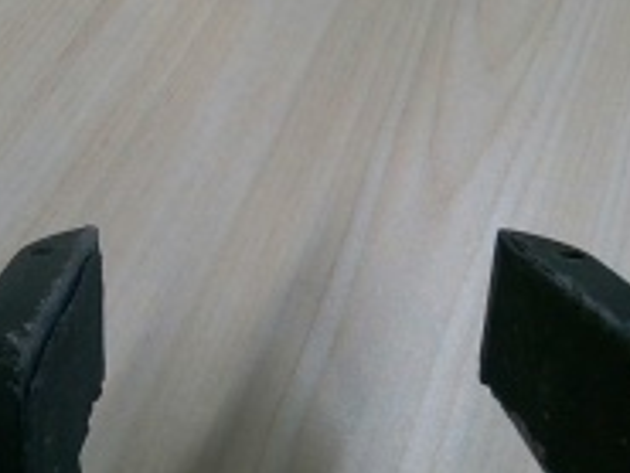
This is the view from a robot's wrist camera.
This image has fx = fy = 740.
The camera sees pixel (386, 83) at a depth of 16.7 cm.
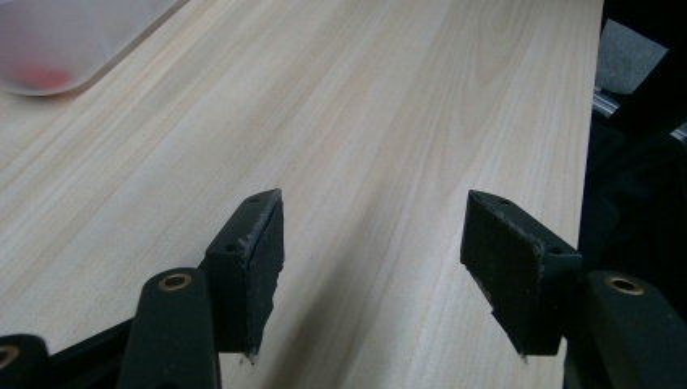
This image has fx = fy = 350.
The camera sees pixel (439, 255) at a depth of 15.1 cm.
